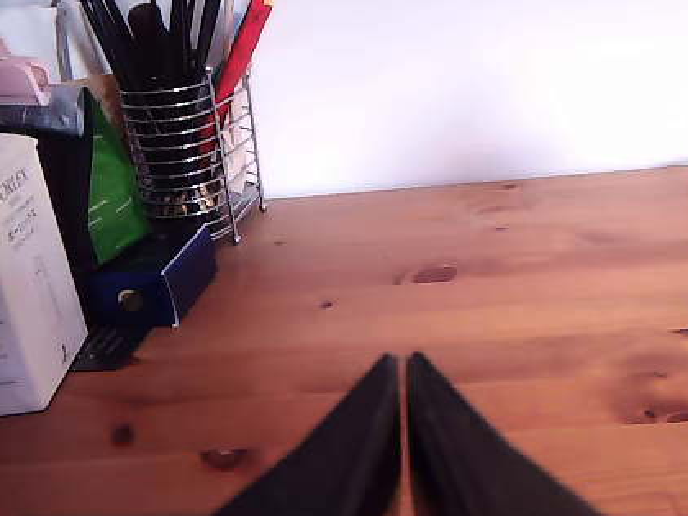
From the camera, how far is the surface at (140, 474) in millimetres?
Answer:
Relative to the camera, the surface at (140, 474) sits at a depth of 429 millimetres.
What's the z-distance of the surface at (9, 284) from the camera in millimetres?
Answer:
From the viewpoint of this photo, the surface at (9, 284) is 447 millimetres away.
How much further from the camera does the surface at (462, 249) appear to be than the surface at (122, 302) in millimetres?
Answer:
In this image, the surface at (462, 249) is behind the surface at (122, 302) by roughly 89 millimetres.
Estimate the real-world distance between the surface at (590, 146) and the surface at (462, 249). Use millimetres.
Answer:
The distance of the surface at (590, 146) from the surface at (462, 249) is about 205 millimetres.
How far into the scene is the surface at (590, 146), counting from the camera in millimetres?
Answer:
The distance from the camera to the surface at (590, 146) is 750 millimetres.
What depth does the camera see the surface at (253, 328) at in millimetres?
Answer:
From the lens, the surface at (253, 328) is about 577 millimetres away.
i need the depth for the surface at (208, 420)
Use millimetres.
Answer:
The surface at (208, 420) lies at roughly 468 millimetres from the camera.
